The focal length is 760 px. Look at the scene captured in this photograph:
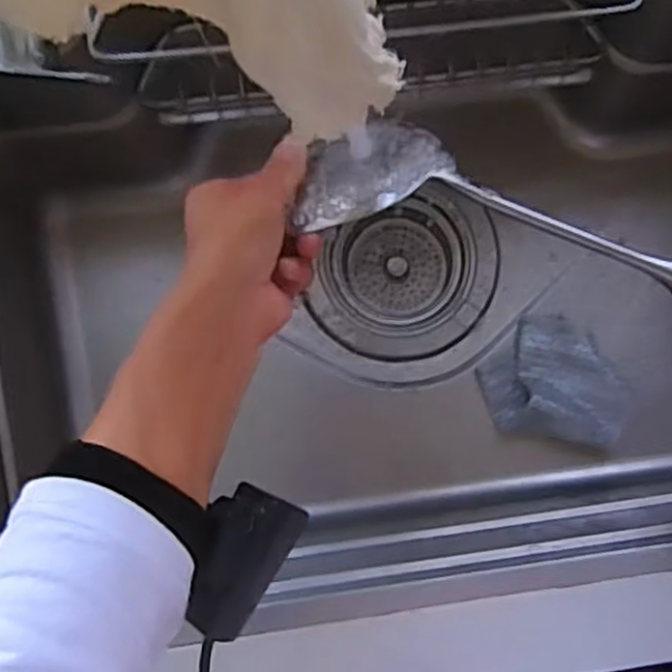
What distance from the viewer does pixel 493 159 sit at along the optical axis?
70.9cm

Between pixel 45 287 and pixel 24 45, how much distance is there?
265 mm

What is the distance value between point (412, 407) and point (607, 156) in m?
0.296

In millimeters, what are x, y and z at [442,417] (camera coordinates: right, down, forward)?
(101, 77, 697)

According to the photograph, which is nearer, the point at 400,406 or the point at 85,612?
the point at 85,612

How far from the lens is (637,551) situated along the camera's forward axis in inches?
18.17

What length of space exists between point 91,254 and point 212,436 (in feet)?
1.377

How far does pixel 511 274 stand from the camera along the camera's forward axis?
2.320 ft

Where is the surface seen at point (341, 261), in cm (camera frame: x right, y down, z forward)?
(1.0, -6.5, 74.5)

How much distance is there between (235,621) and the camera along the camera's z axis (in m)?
0.341

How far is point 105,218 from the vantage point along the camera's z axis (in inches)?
29.38

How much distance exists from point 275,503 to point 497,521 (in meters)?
0.283

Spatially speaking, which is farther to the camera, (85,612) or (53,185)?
(53,185)

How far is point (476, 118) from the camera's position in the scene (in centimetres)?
69.3

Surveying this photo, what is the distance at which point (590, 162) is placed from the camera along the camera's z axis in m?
0.722

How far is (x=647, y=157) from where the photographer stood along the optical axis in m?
0.706

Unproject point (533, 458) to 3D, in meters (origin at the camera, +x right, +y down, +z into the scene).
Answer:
(0.188, 0.116, 0.693)

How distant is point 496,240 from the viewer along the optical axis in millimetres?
713

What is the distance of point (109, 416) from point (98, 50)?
31.2 centimetres

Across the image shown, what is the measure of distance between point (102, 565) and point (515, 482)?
1.521ft
